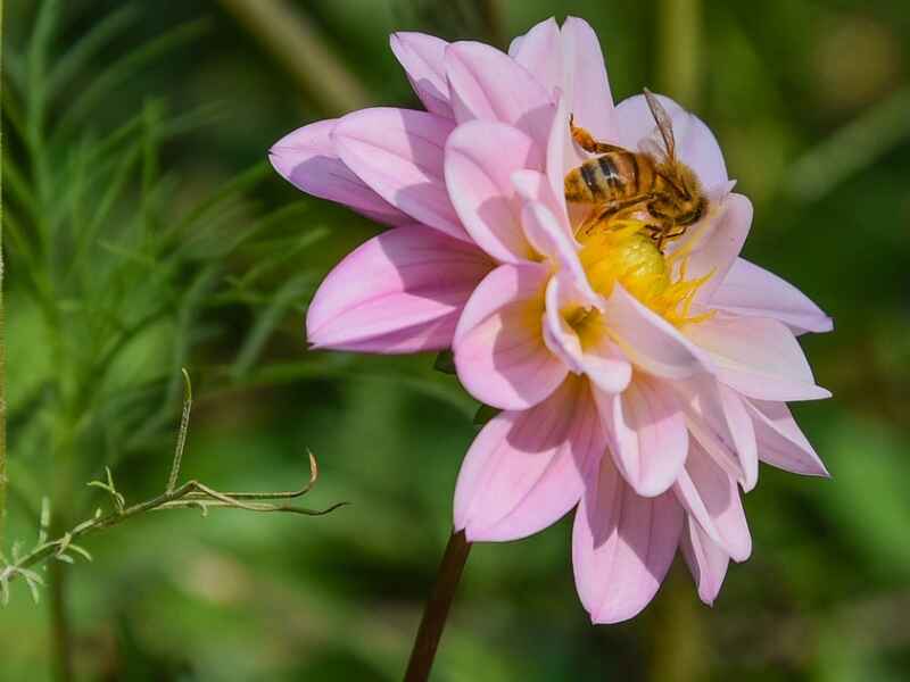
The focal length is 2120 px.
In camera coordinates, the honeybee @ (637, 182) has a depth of 193mm.
